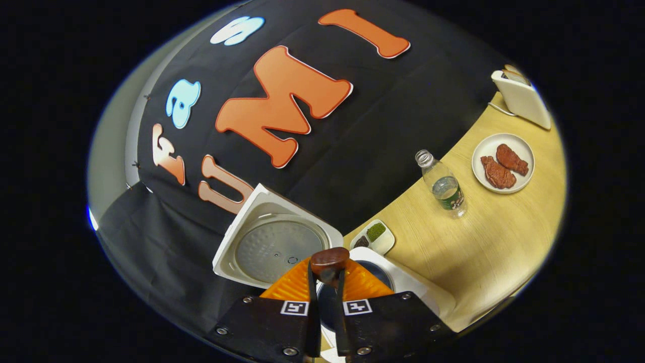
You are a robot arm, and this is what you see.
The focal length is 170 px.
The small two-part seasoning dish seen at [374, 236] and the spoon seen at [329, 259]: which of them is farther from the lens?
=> small two-part seasoning dish
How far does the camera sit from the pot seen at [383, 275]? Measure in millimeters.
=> 229
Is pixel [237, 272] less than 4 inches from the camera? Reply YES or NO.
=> NO
